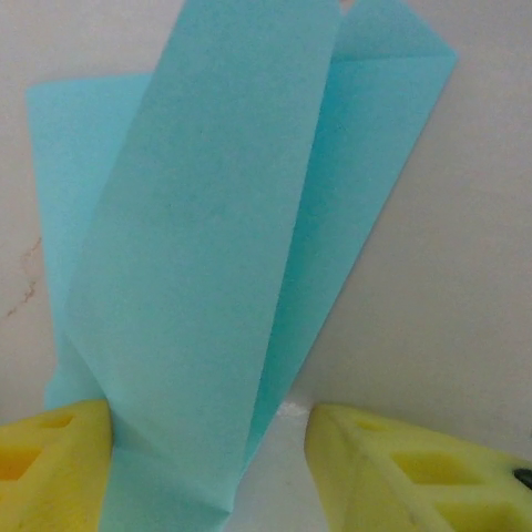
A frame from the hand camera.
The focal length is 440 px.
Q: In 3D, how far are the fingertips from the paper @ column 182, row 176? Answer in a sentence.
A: The distance separating the paper @ column 182, row 176 from the fingertips is 0.053 meters.
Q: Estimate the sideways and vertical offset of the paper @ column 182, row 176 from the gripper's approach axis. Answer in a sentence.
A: The alignment correction needed for the paper @ column 182, row 176 in the gripper's own frame is 0.006 meters to the left and 0.052 meters up.
